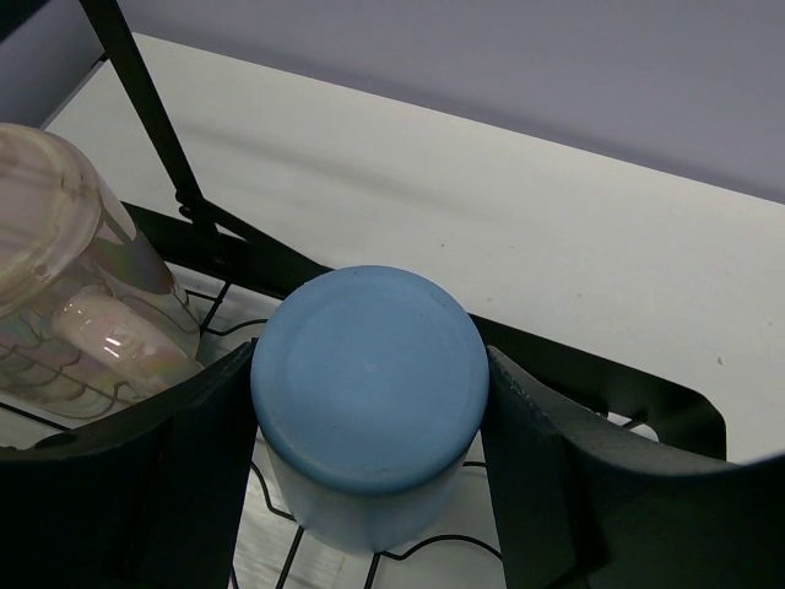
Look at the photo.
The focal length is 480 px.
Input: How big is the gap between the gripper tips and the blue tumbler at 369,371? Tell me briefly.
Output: Right now, the blue tumbler at 369,371 is 31 millimetres from the gripper tips.
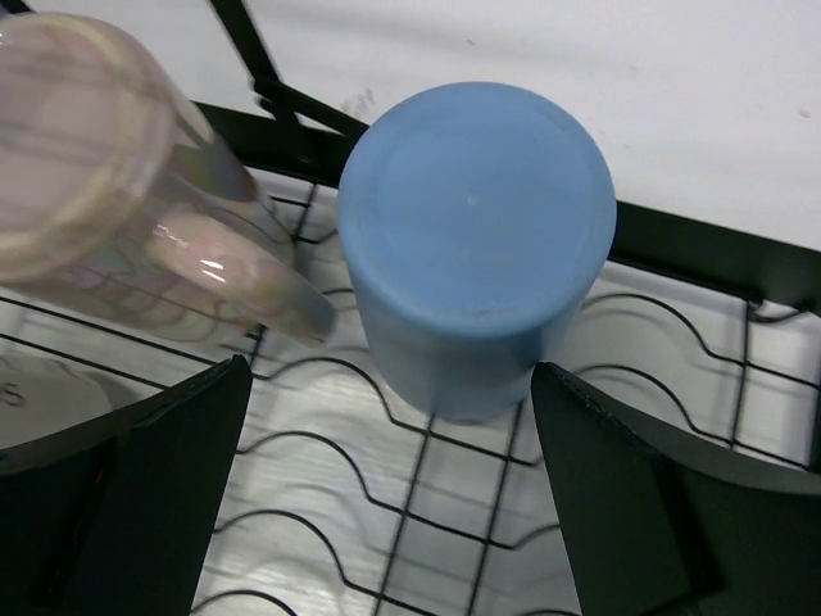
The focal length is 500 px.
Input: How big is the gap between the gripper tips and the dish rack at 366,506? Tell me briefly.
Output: Right now, the dish rack at 366,506 is 122 millimetres from the gripper tips.
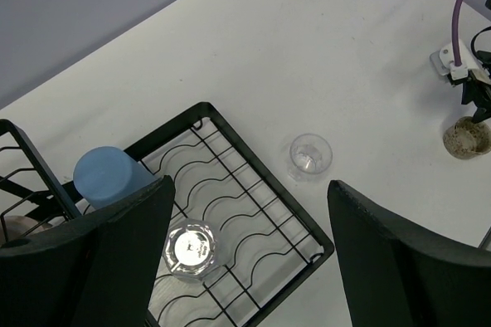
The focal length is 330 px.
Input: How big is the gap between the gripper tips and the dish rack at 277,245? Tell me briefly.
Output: Right now, the dish rack at 277,245 is 350 millimetres from the gripper tips.
